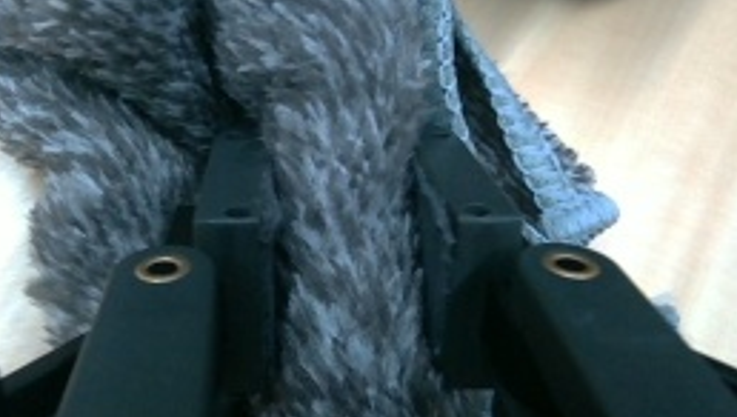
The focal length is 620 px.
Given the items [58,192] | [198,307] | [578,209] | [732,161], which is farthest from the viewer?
[732,161]

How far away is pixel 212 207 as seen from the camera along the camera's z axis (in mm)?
79

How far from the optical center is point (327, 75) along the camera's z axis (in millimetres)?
86

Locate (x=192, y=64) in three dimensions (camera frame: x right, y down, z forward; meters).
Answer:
(-0.027, -0.022, 0.093)

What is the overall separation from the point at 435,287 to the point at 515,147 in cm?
3.6

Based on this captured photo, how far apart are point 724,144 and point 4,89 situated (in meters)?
0.14

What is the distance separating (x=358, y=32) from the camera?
8.7 centimetres

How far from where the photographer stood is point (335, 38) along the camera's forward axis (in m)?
0.09

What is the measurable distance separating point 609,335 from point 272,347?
4.1 centimetres

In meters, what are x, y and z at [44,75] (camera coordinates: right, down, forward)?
(-0.051, -0.021, 0.092)

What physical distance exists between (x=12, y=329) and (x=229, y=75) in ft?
0.17

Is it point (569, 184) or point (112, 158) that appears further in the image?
point (569, 184)

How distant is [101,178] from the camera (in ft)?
0.29

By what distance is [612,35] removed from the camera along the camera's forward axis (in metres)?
0.15

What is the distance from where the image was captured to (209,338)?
0.06m

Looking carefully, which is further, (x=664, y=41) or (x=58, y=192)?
(x=664, y=41)

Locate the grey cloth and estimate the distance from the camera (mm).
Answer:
(341,141), 86 mm

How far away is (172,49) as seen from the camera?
0.09m
